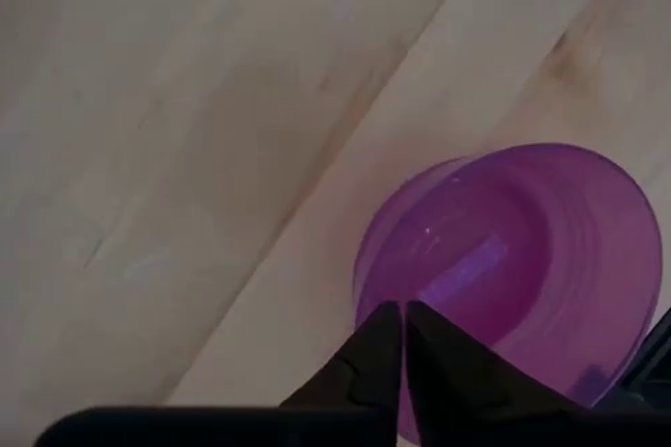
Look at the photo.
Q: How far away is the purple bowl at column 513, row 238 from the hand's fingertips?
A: The purple bowl is located 3.6 inches from the end effector's fingertips.
